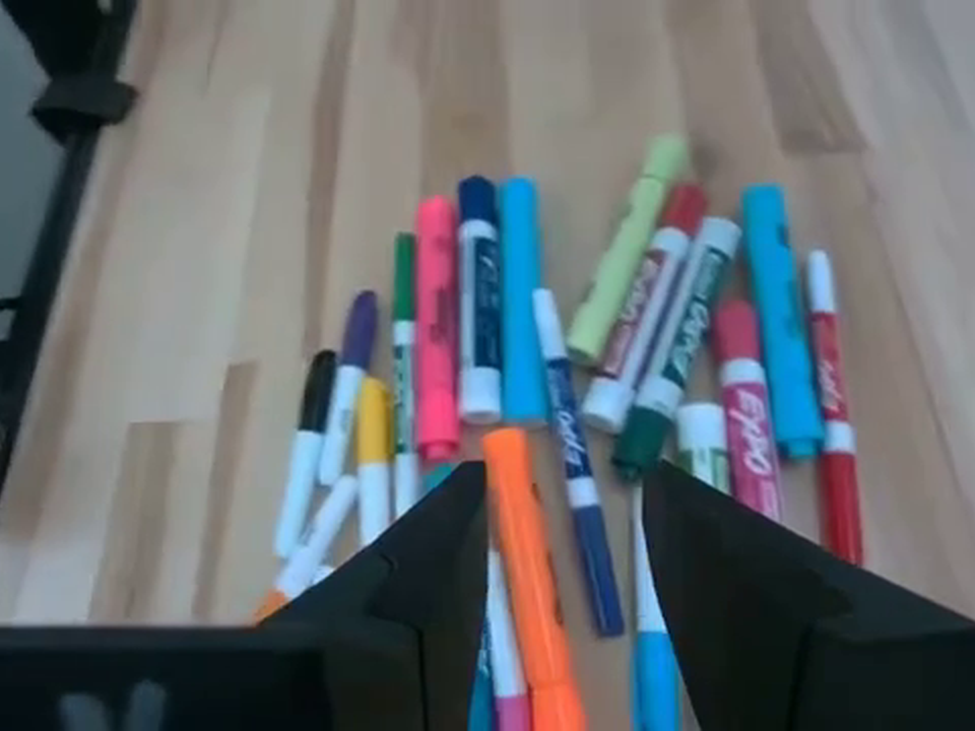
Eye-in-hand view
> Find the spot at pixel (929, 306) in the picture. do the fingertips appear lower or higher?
Lower.
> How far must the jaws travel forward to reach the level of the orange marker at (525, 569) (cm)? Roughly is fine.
10 centimeters.
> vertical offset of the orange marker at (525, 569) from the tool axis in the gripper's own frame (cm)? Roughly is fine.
Down by 10 centimeters.
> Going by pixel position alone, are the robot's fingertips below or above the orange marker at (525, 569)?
Above.
